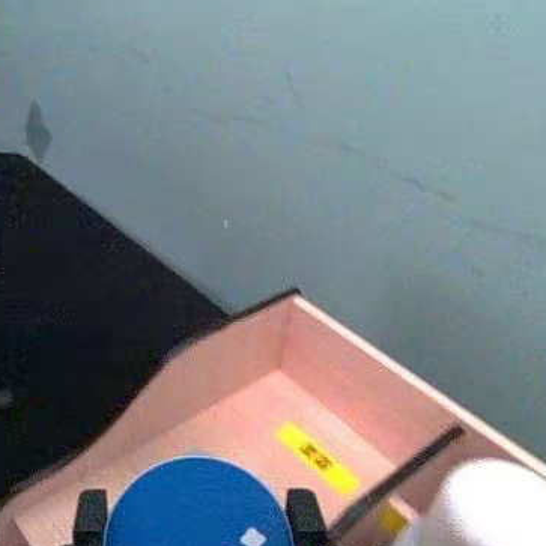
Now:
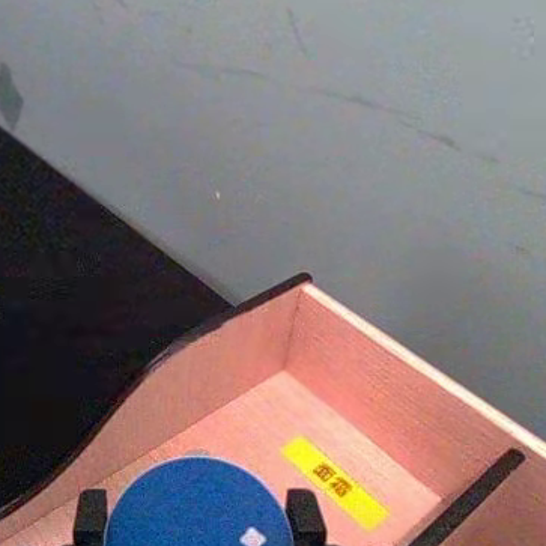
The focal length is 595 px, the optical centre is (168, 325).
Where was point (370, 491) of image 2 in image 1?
[345, 464]
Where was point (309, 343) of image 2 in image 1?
[298, 346]
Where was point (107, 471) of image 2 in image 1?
[130, 445]
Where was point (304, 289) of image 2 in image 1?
[294, 301]
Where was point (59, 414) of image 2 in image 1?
[83, 411]
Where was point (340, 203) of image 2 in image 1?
[330, 232]
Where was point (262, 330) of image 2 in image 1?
[259, 333]
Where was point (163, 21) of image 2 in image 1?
[180, 75]
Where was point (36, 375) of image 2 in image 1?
[63, 377]
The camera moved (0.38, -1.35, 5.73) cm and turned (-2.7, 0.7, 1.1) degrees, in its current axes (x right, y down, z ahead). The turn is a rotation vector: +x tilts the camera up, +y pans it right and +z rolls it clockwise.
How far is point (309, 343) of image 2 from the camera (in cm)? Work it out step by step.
Same point in image 1: (298, 346)
Lens distortion: small
Without the rotation = (298, 346) rotated by (2.7, -0.7, -1.1) degrees = (290, 316)
Shift in y = 316 - 343 = -27 px
Pixels from centre = 316 - 325 = -9 px
Depth = (focal length * move down - pixels from centre * move ahead) / shift = (595 * (-1.35) - (-9) * 5.73) / (-27) = (-803.25 - (-51.57)) / (-27) = -751.68 / (-27) = 27.8 cm
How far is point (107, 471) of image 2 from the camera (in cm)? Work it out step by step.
Same point in image 1: (130, 445)
Lens distortion: small
Without the rotation = (130, 445) rotated by (2.7, -0.7, -1.1) degrees = (125, 417)
Shift in y = 417 - 471 = -54 px
Pixels from centre = 417 - 325 = 92 px
Depth = (focal length * move down - pixels from centre * move ahead) / shift = (595 * (-1.35) - 92 * 5.73) / (-54) = (-803.25 - 527.16) / (-54) = -1330.41 / (-54) = 24.6 cm
